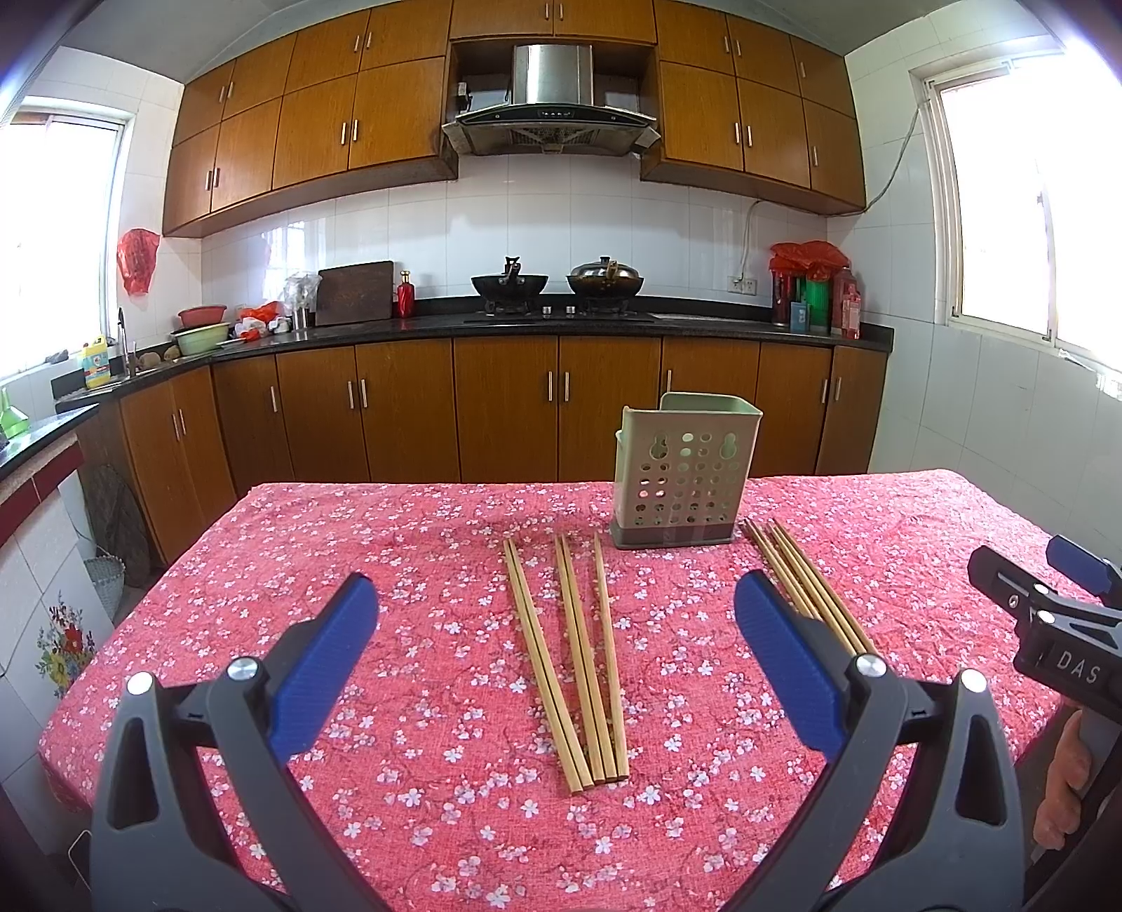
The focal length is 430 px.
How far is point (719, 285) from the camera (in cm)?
197.1
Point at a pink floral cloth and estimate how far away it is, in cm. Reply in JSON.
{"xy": [434, 771], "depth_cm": 18.9}
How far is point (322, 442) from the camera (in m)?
1.56
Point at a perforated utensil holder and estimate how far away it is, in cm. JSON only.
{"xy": [684, 457], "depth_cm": 38.2}
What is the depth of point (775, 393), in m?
1.60
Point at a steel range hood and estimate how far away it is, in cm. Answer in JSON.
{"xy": [551, 115], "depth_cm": 128.2}
